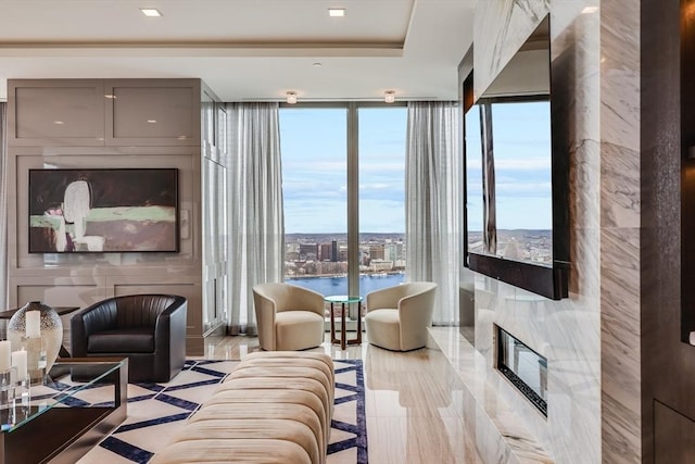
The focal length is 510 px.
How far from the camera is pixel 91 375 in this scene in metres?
3.04

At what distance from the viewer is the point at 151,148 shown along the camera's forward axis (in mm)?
5188

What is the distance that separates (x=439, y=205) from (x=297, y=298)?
201 centimetres

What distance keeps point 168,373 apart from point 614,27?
3854 mm

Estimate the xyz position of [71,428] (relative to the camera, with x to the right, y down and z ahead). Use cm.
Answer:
(-147, 105, 271)

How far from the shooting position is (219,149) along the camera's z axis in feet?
19.4

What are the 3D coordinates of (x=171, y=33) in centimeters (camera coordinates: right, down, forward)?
(-153, -172, 441)

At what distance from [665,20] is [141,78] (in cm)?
486

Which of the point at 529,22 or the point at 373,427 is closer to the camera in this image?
the point at 529,22

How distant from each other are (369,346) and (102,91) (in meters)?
3.84

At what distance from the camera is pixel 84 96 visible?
205 inches

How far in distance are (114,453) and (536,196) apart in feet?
8.54

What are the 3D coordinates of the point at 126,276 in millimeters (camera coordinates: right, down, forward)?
(-2251, 454, 5188)

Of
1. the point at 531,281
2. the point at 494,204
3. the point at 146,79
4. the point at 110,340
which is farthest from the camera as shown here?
the point at 146,79

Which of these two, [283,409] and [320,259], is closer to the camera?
[283,409]

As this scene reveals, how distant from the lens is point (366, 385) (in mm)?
4137

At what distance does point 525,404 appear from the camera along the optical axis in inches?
97.0

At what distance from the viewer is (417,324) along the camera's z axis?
207 inches

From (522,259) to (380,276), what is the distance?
397 centimetres

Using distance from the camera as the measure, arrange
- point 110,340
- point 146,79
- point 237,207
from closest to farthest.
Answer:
1. point 110,340
2. point 146,79
3. point 237,207

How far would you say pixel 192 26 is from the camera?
4.26 meters

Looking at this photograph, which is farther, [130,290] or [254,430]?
[130,290]

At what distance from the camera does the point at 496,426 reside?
2387 millimetres
